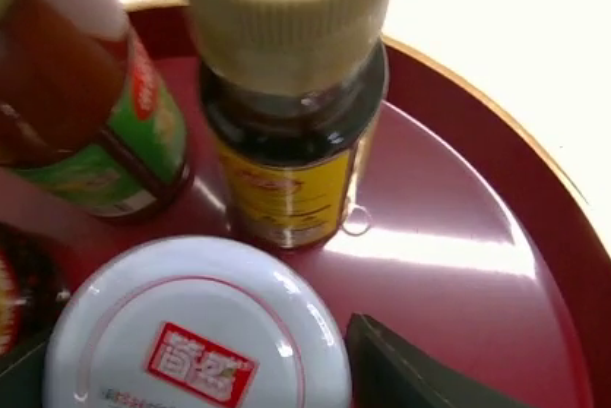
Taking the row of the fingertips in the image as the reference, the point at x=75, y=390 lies below it.
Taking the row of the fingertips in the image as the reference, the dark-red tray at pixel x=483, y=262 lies above it.
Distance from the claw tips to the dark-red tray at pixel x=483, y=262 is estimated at 11.0cm.
